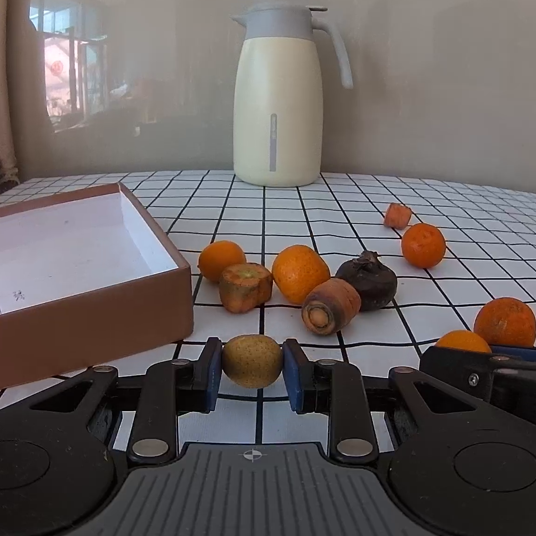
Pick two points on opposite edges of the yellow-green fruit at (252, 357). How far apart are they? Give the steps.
Physical size ≈ 2.2 cm
Edge pixels: (252, 334), (252, 388)
Apparent size = 388 - 334 = 54 px
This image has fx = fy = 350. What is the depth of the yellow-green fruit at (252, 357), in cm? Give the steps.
Distance from the camera = focal length · physical size / apparent size = 350 · 2.2 / 54 = 14.3 cm
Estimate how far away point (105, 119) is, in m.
0.571
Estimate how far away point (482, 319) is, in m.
0.173
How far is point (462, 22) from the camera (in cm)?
44.7
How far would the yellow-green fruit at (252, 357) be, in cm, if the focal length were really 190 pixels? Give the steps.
Distance from the camera = focal length · physical size / apparent size = 190 · 2.2 / 54 = 7.7 cm
